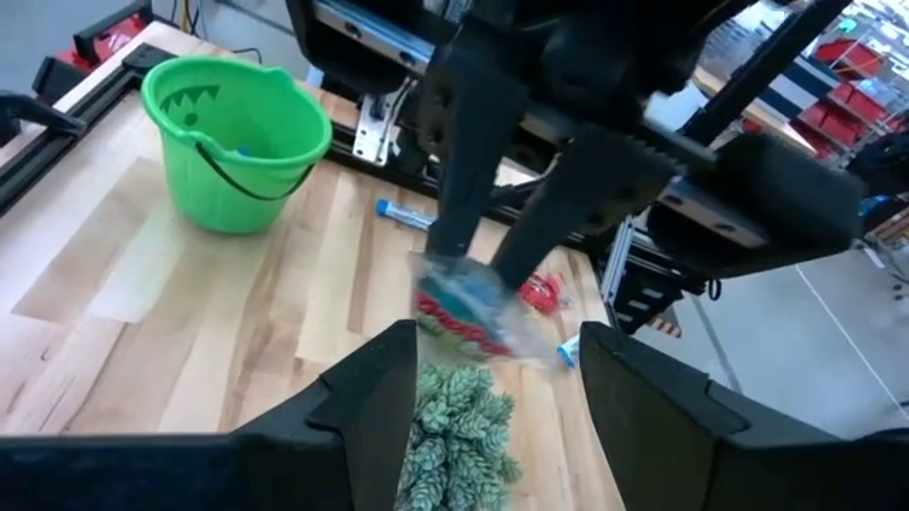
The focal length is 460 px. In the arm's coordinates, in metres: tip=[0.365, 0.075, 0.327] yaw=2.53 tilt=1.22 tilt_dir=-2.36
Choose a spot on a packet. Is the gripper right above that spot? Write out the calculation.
Packet: at (462, 305)
Spot straight below the gripper: below the picture
Offset right in the picture ≈ -0.004 m
Offset up in the picture ≈ 0.017 m
Picture right, in the arm's axes = (cos(yaw), sin(yaw)) = (cos(2.53), sin(2.53)) = (-0.819, 0.574)
Picture up, in the arm's axes = (-sin(yaw), cos(yaw)) = (-0.574, -0.819)
Move = offset right × picture right + offset up × picture up = -0.004 × (-0.819, 0.574) + 0.017 × (-0.574, -0.819) = (-0.006, -0.016) m
Target = tip + move = (0.365, 0.075) + (-0.006, -0.016) = (0.359, 0.059) m
Length of the move = √((-0.006)² + (-0.016)²) = 0.017 m
Lined up (within 0.02 m)? 0.017 < 0.02, so yes
